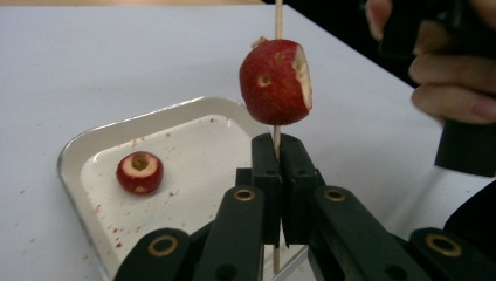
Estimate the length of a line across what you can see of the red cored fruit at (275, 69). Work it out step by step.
Physical span ~ 2.5 cm
Edges: (275, 39), (275, 124)
Span in pixels = 124 - 39 = 85 px
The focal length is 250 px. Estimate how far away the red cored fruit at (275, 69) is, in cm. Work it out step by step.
Distance from the camera = focal length * physical span / span in pixels = 250 * 2.5 / 85 = 7.4 cm
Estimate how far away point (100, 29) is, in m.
0.302
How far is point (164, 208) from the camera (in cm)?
16.9
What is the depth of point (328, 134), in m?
0.275
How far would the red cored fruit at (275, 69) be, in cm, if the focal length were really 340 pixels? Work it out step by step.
Distance from the camera = focal length * physical span / span in pixels = 340 * 2.5 / 85 = 10.0 cm
